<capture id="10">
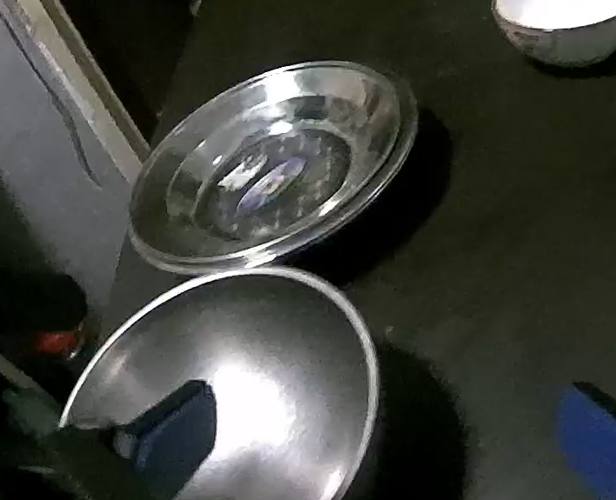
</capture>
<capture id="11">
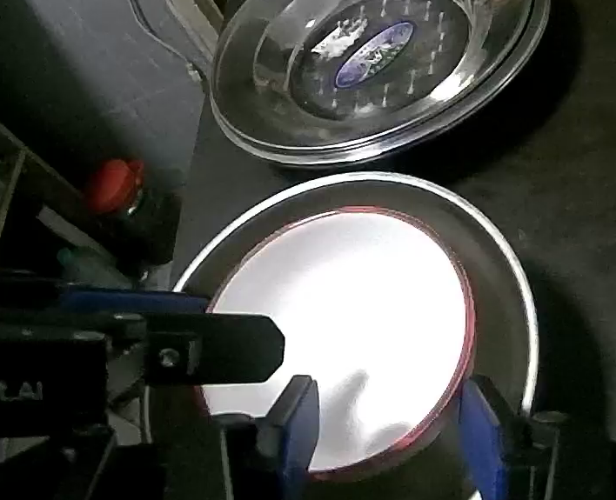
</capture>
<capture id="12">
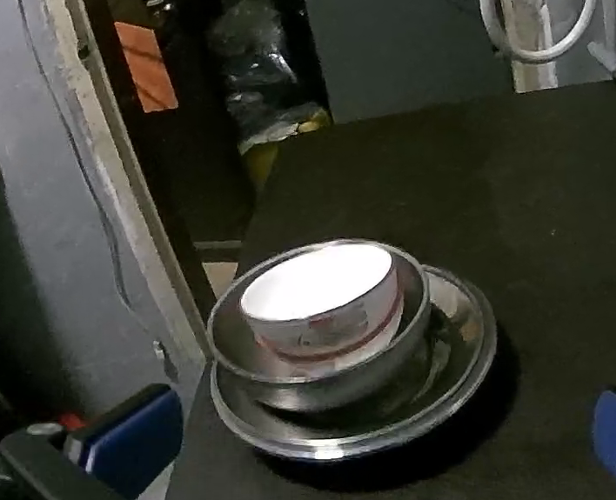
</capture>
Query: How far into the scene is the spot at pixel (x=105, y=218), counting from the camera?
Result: 114.7 cm
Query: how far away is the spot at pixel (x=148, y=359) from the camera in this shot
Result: 130.9 cm
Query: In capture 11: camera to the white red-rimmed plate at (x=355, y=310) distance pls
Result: 18.4 cm
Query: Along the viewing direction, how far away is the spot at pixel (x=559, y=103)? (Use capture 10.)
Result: 32.5 cm
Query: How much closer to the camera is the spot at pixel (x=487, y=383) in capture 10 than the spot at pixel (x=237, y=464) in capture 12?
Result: 12.2 cm
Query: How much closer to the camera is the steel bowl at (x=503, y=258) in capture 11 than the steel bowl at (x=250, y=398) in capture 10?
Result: 8.8 cm
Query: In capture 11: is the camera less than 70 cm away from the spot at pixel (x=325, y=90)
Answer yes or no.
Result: Yes
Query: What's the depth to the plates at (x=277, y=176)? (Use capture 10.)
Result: 35.8 cm
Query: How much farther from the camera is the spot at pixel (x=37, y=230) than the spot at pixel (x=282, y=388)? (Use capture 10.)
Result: 102.7 cm
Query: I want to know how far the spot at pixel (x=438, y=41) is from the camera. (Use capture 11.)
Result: 28.6 cm
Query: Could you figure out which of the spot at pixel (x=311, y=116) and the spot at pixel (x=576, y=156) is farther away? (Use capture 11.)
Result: The spot at pixel (x=311, y=116)
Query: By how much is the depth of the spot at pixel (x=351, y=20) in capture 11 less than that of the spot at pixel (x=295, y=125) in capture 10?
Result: 5.6 cm
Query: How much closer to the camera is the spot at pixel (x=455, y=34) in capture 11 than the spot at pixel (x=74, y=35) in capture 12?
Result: 70.6 cm
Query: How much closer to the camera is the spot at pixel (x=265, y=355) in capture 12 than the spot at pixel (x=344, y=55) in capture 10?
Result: 9.7 cm
